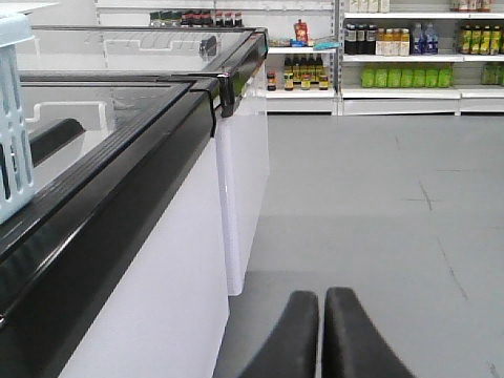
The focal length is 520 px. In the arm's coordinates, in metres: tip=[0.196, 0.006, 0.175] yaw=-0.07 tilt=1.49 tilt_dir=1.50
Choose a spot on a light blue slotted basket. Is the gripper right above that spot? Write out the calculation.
Light blue slotted basket: pixel (16, 123)
Spot straight below the gripper: below the image
Error right in the image ≈ -0.229 m
Error up in the image ≈ 0.295 m
Image right, in the arm's axes = (cos(yaw), sin(yaw)) = (cos(-0.07), sin(-0.07)) = (0.998, -0.070)
Image up, in the arm's axes = (-sin(yaw), cos(yaw)) = (0.070, 0.998)
Move = error right × image right + error up × image up = -0.229 × (0.998, -0.070) + 0.295 × (0.070, 0.998) = (-0.208, 0.310) m
Target = tip + move = (0.196, 0.006) + (-0.208, 0.310) = (-0.012, 0.316) m
Distance to move = √((-0.208)² + 0.310²) = 0.373 m
Lined up (within 0.02 m)? 0.373 ≥ 0.02, so no
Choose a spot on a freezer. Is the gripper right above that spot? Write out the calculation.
Freezer: pixel (117, 206)
Spot straight below the gripper: below the image
Error right in the image ≈ -0.173 m
Error up in the image ≈ 0.320 m
Image right, in the arm's axes = (cos(yaw), sin(yaw)) = (cos(-0.07), sin(-0.07)) = (0.998, -0.070)
Image up, in the arm's axes = (-sin(yaw), cos(yaw)) = (0.070, 0.998)
Move = error right × image right + error up × image up = -0.173 × (0.998, -0.070) + 0.320 × (0.070, 0.998) = (-0.150, 0.331) m
Target = tip + move = (0.196, 0.006) + (-0.150, 0.331) = (0.046, 0.337) m
Distance to move = √((-0.150)² + 0.331²) = 0.363 m
Lined up (within 0.02 m)? 0.363 ≥ 0.02, so no
